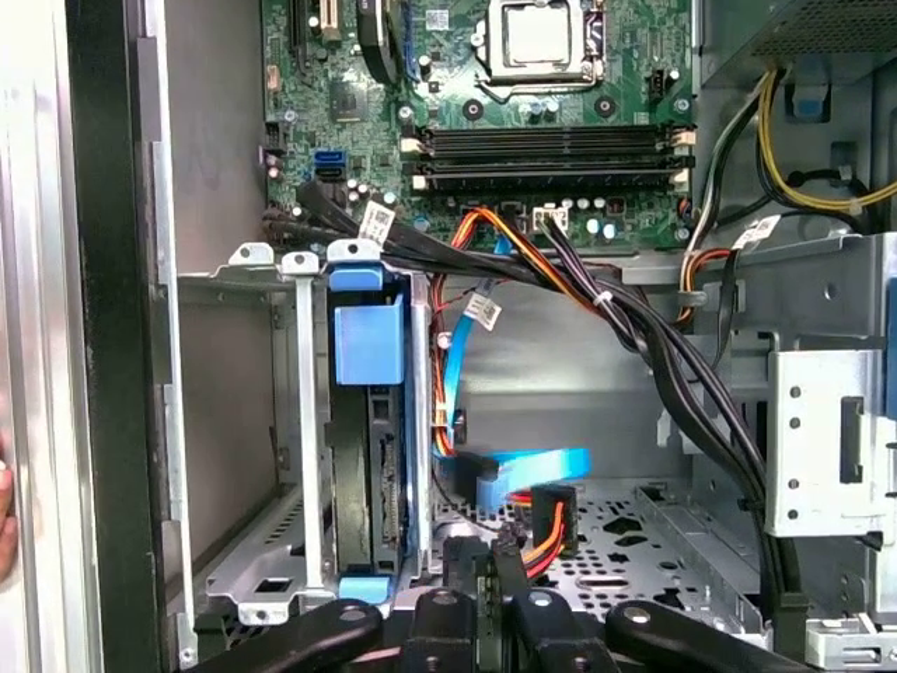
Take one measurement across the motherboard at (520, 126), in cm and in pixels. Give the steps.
Actual size ≈ 23.7 cm
Endpoints: (266, 126), (690, 126)
Size in pixels = 690 - 266 = 424 px
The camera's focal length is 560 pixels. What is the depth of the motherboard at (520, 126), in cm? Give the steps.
Depth = focal length × actual size / size in pixels = 560 × 23.7 / 424 = 31.3 cm
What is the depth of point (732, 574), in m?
0.225
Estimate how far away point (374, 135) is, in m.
0.318
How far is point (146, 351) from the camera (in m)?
0.172
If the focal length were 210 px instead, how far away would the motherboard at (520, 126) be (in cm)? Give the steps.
Depth = focal length × actual size / size in pixels = 210 × 23.7 / 424 = 11.7 cm
